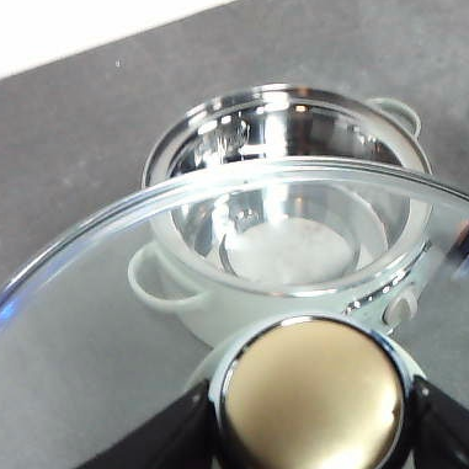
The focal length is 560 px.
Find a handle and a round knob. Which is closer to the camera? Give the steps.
Handle: pixel (186, 303), depth: about 45.4 cm
Round knob: pixel (315, 398), depth: about 11.3 cm
Comparison: 11.3 < 45.4
Closer: round knob
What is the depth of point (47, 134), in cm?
67.6
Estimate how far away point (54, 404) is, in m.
0.485
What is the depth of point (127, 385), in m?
0.497
